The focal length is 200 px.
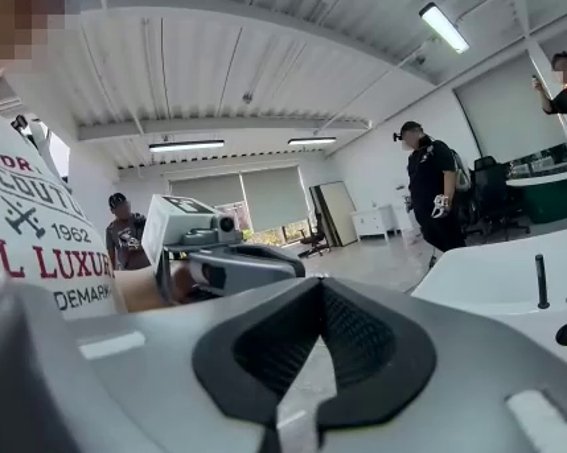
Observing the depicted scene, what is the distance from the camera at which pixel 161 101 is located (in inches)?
80.13

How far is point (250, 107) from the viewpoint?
2684mm

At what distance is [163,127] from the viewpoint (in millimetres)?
2477

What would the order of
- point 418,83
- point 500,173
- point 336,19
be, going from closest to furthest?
point 336,19 < point 500,173 < point 418,83

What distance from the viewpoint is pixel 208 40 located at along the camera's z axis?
1.316m

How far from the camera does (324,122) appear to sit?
3.560m

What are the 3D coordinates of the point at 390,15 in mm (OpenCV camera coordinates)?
(991, -2103, 1084)

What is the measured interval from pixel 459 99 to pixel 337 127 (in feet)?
8.203

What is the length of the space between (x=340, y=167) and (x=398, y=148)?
1.911m

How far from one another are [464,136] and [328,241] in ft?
12.694

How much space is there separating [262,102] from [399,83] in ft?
7.672

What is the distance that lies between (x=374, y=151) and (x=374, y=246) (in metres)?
2.263

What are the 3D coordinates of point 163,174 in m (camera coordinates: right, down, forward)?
(-2.711, -1.022, 4.145)

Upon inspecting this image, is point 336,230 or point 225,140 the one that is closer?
point 225,140

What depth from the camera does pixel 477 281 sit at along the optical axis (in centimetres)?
86.0

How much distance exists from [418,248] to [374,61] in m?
2.956

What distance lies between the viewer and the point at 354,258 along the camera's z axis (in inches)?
146.32

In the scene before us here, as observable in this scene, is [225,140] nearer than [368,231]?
Yes

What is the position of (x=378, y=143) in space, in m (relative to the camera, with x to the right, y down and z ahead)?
(2.194, -1.903, 3.970)

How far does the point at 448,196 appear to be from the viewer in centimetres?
116.7

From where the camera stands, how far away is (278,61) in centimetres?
177.1

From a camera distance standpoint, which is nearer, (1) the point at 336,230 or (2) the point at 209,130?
(2) the point at 209,130

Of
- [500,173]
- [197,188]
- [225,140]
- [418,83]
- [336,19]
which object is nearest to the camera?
[336,19]
